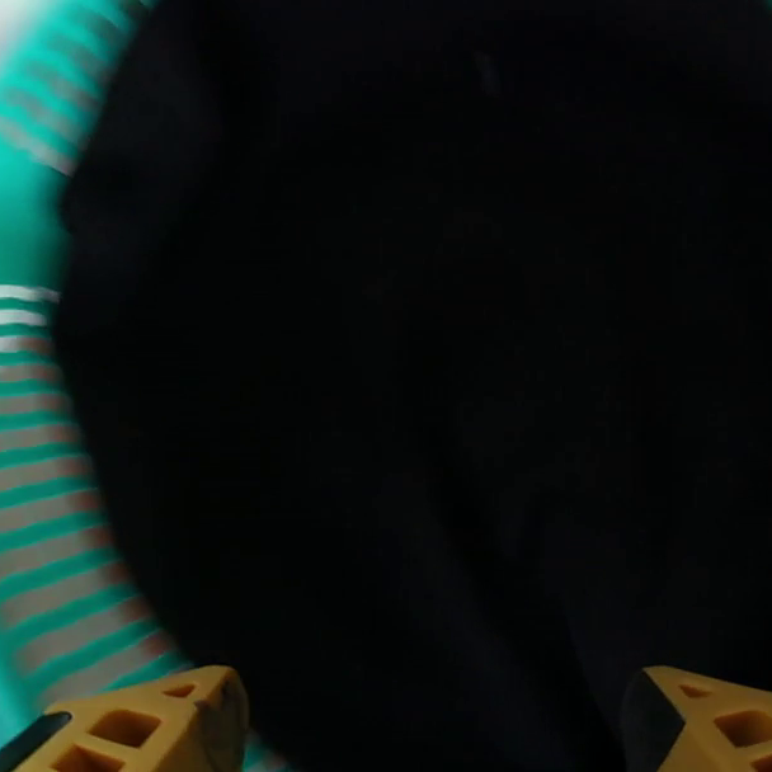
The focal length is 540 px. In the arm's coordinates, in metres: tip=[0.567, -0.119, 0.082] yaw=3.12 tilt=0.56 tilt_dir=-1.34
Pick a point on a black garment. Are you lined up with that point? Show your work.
Black garment: at (503, 357)
Where the gripper would land: (491, 600)
Gap right in the image ≈ 0.004 m
Gap up in the image ≈ 0.071 m
Image right, in the arm's axes = (cos(yaw), sin(yaw)) = (cos(3.12), sin(3.12)) = (-1.000, 0.022)
Image up, in the arm's axes = (-sin(yaw), cos(yaw)) = (-0.022, -1.000)
Move = gap right × image right + gap up × image up = 0.004 × (-1.000, 0.022) + 0.071 × (-0.022, -1.000) = (-0.006, -0.071) m
Target = tip + move = (0.567, -0.119) + (-0.006, -0.071) = (0.561, -0.190) m
Length of the move = √((-0.006)² + (-0.071)²) = 0.071 m
Lined up (within 0.02 m)? 0.071 ≥ 0.02, so no
